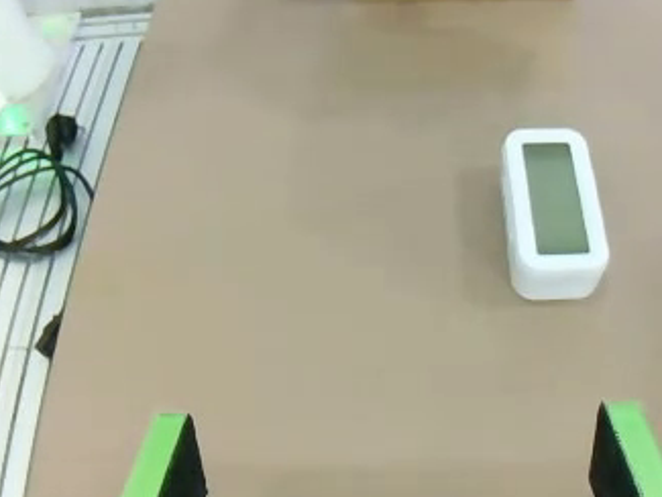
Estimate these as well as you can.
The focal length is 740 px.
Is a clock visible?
yep

